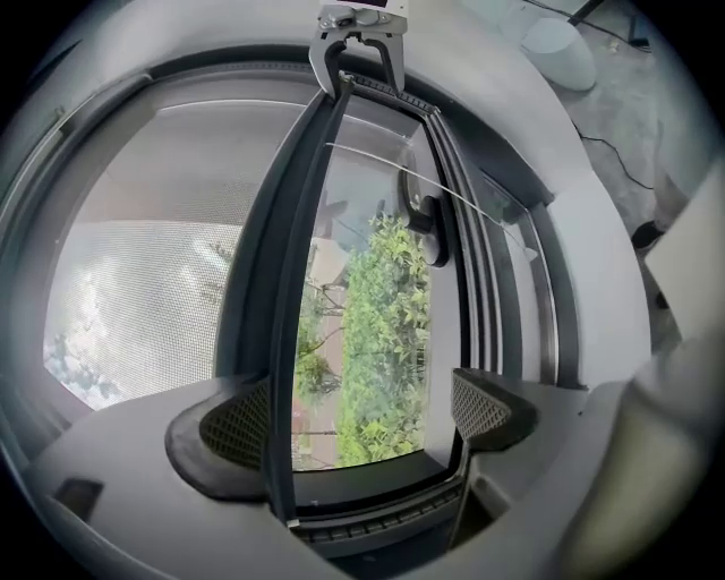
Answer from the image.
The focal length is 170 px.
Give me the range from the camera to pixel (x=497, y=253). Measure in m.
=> The depth of pixel (x=497, y=253) is 0.196 m.
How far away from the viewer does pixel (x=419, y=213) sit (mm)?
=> The depth of pixel (x=419, y=213) is 220 mm.
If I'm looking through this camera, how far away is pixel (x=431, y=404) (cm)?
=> The estimated depth of pixel (x=431, y=404) from the camera is 19.3 cm.
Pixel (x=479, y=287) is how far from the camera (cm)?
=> Pixel (x=479, y=287) appears at a camera distance of 17.2 cm.
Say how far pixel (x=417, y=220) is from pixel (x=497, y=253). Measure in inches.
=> Measured point to point, pixel (x=417, y=220) and pixel (x=497, y=253) are 4.7 in apart.
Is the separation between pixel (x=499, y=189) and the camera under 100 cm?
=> yep
